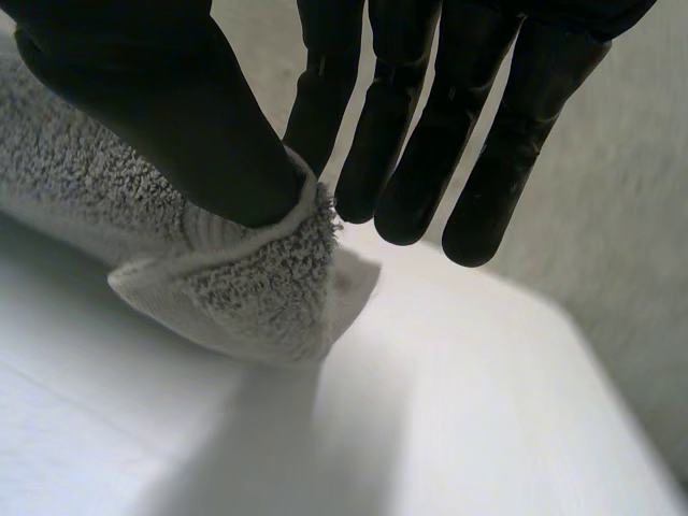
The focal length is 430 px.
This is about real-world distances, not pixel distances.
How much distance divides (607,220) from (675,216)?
8.7 centimetres

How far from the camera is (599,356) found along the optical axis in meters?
0.69

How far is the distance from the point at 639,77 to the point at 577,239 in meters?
0.23

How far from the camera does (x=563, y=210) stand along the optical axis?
2.089 feet

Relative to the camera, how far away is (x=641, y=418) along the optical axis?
27.66 inches

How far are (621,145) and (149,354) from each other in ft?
2.14

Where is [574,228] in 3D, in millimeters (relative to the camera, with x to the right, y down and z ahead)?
(357, -40, 641)

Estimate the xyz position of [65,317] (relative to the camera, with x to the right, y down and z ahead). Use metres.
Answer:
(-0.157, 0.036, 0.239)

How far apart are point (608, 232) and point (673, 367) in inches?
9.77

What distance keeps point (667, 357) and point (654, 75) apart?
426mm

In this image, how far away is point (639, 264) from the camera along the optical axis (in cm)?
63.3

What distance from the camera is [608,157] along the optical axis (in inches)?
23.66

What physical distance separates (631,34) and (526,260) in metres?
0.33

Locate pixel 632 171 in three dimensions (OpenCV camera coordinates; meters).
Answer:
(0.418, -0.119, 0.600)

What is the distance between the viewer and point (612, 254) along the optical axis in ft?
2.09

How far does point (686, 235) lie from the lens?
608mm

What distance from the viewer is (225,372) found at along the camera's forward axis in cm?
25.2

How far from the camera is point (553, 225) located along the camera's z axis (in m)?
0.65
